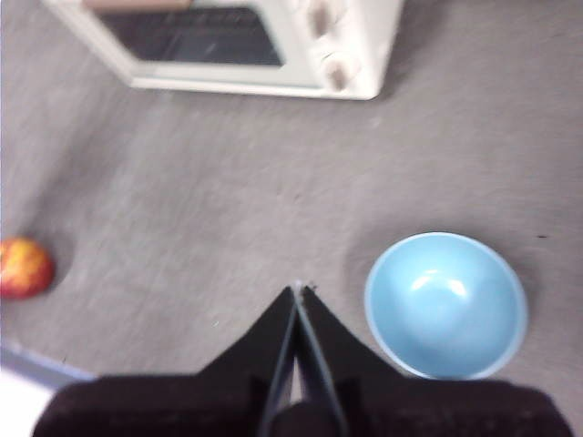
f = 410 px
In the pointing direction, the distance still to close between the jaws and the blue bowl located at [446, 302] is twenty centimetres.
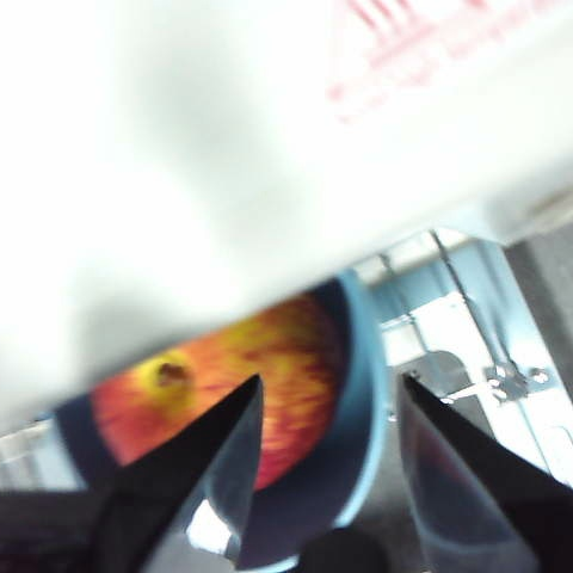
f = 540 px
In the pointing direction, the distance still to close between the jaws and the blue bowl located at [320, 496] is one centimetre.
